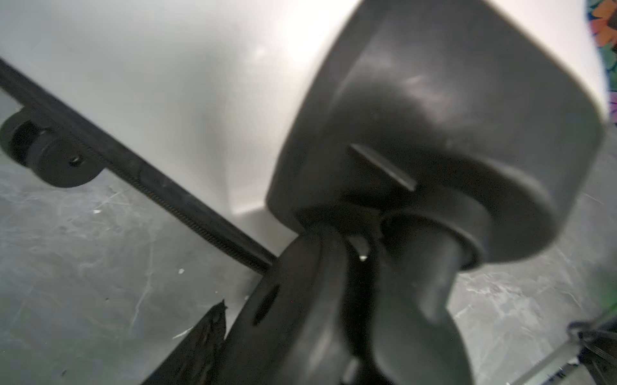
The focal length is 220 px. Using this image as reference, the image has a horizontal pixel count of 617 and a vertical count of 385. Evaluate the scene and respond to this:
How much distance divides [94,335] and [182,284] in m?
0.078

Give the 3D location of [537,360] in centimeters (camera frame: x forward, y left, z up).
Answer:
(24.2, -27.0, -17.4)

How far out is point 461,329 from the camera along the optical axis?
9.44 inches

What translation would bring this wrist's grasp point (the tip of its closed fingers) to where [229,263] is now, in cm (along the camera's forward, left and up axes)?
(13.0, 6.9, -1.6)

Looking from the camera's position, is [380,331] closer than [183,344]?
Yes

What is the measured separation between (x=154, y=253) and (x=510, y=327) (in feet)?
1.315

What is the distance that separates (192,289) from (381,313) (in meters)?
0.210

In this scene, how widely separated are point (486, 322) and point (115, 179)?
44.0cm

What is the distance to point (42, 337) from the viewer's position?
18.4 centimetres

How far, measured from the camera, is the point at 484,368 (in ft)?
0.758

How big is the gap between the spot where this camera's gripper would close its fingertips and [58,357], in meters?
0.233

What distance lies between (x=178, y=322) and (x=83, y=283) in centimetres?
9.5

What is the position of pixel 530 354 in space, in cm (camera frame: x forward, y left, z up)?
(24.3, -26.4, -16.8)

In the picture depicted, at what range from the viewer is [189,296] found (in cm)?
21.0

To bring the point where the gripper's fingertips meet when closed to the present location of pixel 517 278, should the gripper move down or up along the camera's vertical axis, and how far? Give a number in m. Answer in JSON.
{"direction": "down", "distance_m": 0.047}

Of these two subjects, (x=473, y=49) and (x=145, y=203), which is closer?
(x=473, y=49)

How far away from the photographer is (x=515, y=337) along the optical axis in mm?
246

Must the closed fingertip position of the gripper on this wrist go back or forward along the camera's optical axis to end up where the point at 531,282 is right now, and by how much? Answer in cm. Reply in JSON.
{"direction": "forward", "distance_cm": 17.6}

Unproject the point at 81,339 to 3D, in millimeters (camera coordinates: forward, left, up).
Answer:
(188, 188, -119)

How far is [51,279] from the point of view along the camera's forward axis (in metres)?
0.198

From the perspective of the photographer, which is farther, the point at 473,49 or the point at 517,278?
the point at 517,278

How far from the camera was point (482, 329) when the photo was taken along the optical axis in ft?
0.797

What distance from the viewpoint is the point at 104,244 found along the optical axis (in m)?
0.213

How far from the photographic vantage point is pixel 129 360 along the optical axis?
0.189m

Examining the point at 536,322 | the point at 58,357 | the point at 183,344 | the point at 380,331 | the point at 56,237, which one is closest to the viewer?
the point at 380,331

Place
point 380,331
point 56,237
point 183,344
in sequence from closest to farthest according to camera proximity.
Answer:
point 380,331
point 183,344
point 56,237

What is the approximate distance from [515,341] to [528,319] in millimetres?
34
